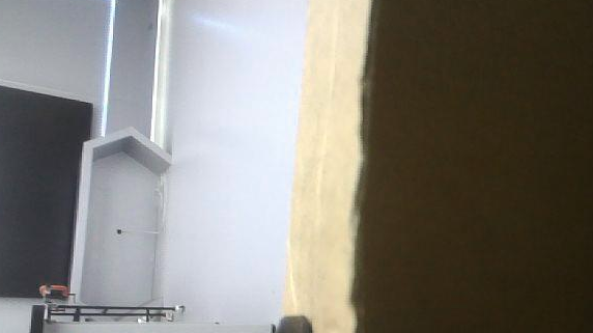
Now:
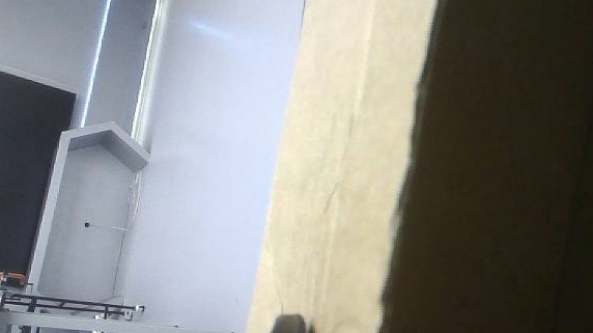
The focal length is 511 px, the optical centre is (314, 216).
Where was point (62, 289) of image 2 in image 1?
[104, 297]
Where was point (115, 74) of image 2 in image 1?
[128, 79]
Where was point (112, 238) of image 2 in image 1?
[145, 242]
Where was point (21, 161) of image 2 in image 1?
[48, 176]
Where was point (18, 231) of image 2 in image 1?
[54, 245]
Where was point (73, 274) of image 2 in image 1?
[111, 281]
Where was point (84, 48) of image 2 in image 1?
[95, 57]
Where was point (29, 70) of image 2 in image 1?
[45, 85]
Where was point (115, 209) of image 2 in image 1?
[144, 213]
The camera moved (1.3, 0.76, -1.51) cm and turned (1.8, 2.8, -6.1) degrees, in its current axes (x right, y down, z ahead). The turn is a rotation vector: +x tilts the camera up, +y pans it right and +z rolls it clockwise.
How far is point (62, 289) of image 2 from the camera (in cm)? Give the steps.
In image 1: (104, 297)
Lens distortion: small
Corrected for the turn = (104, 297) rotated by (-1.8, -2.8, 6.1) degrees = (65, 291)
Parallax in x = 65 − 62 = 3 px, too small to triangulate
Depth ≈ 281.0 cm
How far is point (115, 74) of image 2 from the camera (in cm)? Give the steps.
In image 1: (128, 79)
Lens distortion: small
Corrected for the turn = (128, 79) rotated by (-1.8, -2.8, 6.1) degrees = (116, 73)
Parallax in x = 116 − 115 = 1 px, too small to triangulate
Depth ≈ 320.9 cm
